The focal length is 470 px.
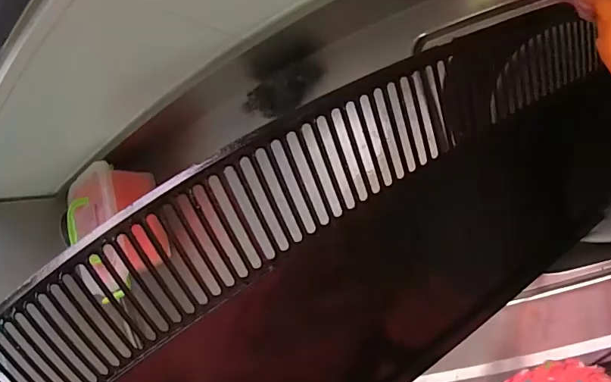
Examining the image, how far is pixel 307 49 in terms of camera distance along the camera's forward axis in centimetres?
64.5

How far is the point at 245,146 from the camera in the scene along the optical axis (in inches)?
13.22

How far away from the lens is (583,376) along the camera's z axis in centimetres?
42.9

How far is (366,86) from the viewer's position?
1.176 ft

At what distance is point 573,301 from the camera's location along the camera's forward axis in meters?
0.477

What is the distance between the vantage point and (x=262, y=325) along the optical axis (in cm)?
51.9
